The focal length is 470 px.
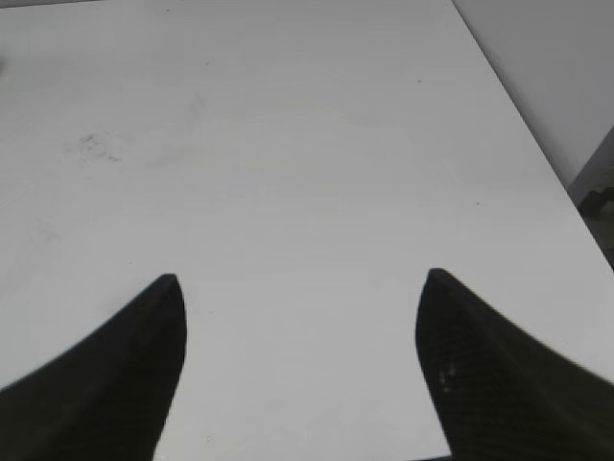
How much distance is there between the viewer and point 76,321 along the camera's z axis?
0.350m

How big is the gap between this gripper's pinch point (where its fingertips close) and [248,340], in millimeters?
235

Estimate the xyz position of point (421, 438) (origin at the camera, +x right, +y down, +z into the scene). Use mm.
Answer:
(72, 145, 305)

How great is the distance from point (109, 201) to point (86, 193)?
0.024 m

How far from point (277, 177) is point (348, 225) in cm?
8.3

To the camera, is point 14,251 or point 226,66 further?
point 226,66

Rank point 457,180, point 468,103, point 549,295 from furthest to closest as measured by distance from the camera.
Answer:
point 468,103
point 457,180
point 549,295

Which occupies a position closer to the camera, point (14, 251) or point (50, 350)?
point (50, 350)

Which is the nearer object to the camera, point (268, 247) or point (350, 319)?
point (350, 319)

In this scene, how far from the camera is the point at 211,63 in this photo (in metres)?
0.533

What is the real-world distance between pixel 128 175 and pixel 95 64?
0.579ft

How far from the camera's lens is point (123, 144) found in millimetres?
457

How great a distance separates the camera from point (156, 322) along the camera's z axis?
0.315 feet

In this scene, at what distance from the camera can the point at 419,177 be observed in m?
0.436

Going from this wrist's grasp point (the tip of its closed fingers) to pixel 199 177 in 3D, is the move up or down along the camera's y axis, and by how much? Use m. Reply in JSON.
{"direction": "up", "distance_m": 0.058}

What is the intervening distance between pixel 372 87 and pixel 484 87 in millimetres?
121

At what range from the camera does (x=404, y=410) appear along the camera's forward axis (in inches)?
12.41

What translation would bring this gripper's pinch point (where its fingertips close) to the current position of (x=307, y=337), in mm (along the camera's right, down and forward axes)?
(0, 66, 223)

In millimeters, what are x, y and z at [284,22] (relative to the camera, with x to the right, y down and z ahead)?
(-30, -234, 582)

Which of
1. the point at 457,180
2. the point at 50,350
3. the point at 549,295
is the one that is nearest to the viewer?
the point at 50,350

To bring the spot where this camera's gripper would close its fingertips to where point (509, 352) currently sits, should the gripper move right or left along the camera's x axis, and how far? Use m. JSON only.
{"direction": "right", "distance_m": 0.036}

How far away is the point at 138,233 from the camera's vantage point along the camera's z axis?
0.396m

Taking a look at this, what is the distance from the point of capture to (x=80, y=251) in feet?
1.265

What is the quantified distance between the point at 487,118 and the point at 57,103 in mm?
444

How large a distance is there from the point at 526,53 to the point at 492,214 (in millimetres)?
214

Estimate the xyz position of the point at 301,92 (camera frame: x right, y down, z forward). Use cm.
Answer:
(-0.8, -12.9, 50.5)

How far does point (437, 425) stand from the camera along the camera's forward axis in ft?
1.015
